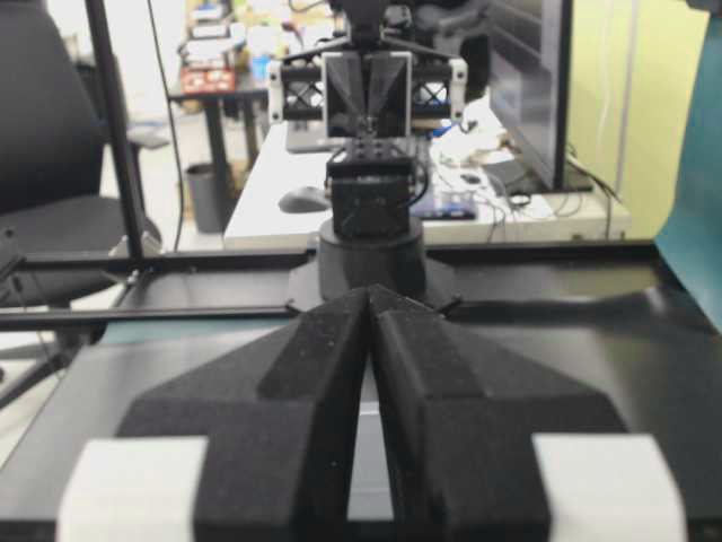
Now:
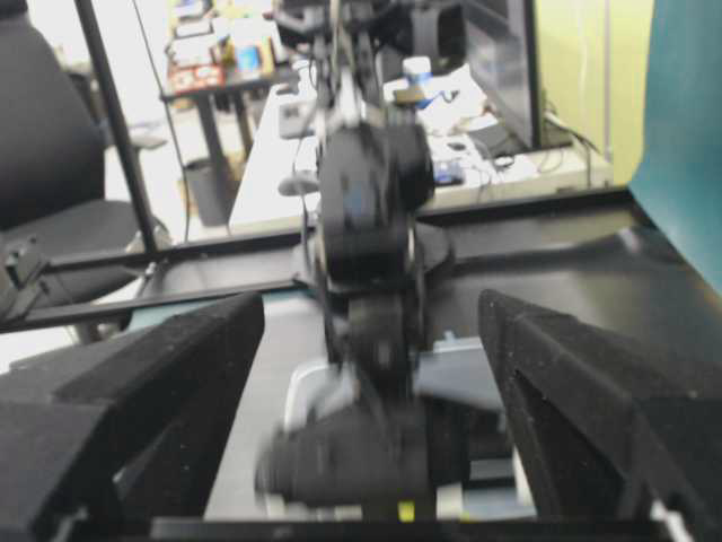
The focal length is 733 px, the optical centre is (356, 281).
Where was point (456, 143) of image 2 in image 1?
[470, 176]
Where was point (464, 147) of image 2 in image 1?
[478, 180]
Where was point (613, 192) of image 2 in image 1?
[637, 246]
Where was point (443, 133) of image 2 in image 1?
[457, 164]
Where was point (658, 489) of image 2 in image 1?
on the gripper
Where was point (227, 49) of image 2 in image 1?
[242, 55]
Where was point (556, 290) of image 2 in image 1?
[573, 349]
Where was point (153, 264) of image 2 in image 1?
[137, 272]
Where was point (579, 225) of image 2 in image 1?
[599, 278]
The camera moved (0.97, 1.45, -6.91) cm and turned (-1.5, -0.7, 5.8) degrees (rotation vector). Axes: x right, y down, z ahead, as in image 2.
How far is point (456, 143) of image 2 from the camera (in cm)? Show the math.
Match in image 1: (470, 176)
Lens distortion: small
With the camera's turn undone = (470, 176) rotated by (1.5, 0.7, -5.8) degrees = (467, 145)
Disparity in x = 467 − 456 = 11 px
Pixels from centre = 467 − 356 = 111 px
Depth = (focal length × move right − pixels from centre × move ahead) ÷ disparity = (733 × 0.97 − 111 × (-6.91)) ÷ 11 = (711.01 − (-767.01)) ÷ 11 = 1478.02 ÷ 11 = 134.4 cm
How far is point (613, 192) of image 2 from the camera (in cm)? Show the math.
Match in image 1: (637, 246)
Lens distortion: small
With the camera's turn undone = (637, 246) rotated by (1.5, 0.7, -5.8) degrees = (642, 198)
Disparity in x = 642 − 613 = 29 px
Pixels from centre = 642 − 356 = 286 px
Depth = (focal length × move right − pixels from centre × move ahead) ÷ disparity = (733 × 0.97 − 286 × (-6.91)) ÷ 29 = (711.01 − (-1976.26)) ÷ 29 = 2687.27 ÷ 29 = 92.7 cm
